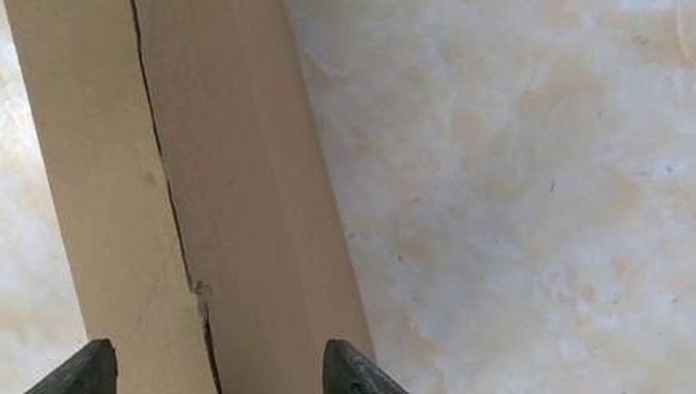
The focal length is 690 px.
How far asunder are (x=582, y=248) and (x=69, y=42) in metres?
0.280

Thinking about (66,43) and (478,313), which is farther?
(478,313)

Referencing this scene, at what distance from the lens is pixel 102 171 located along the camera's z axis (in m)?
0.183

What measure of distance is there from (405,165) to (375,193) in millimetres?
22

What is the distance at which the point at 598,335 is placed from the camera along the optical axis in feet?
1.220

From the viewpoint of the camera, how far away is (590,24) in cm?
38.0

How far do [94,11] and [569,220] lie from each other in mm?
270

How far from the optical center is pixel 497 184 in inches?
14.76

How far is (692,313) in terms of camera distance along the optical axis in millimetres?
373

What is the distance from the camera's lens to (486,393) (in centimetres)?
36.9

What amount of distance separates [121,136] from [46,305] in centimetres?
22.9

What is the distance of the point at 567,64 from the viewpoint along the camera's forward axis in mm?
378

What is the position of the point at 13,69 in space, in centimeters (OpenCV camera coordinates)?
(-19.0, -7.3, 37.3)

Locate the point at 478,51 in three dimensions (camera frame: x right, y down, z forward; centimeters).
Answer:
(6.5, -7.4, 37.8)

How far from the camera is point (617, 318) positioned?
0.372 metres

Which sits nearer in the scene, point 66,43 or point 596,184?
point 66,43

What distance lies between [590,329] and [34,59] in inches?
11.81

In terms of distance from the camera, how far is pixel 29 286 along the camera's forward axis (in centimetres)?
36.7

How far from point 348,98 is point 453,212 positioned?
0.268 ft

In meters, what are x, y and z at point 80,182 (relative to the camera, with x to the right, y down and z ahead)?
(-0.075, -0.004, 0.186)

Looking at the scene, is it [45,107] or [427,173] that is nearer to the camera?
[45,107]
